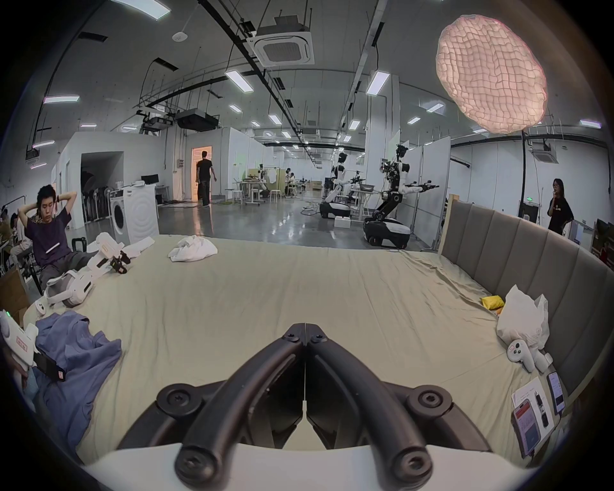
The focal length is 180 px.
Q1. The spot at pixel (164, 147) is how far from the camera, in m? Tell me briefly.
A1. 4.95 m.

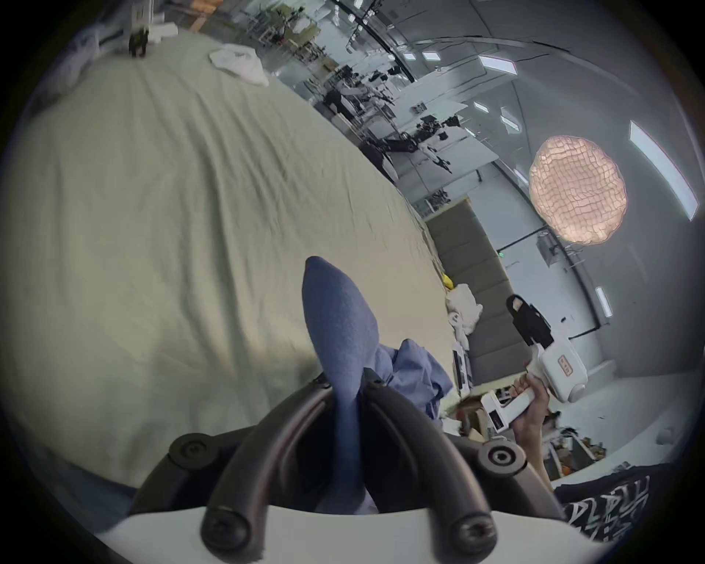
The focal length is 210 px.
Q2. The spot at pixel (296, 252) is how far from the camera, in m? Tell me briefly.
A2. 0.30 m.

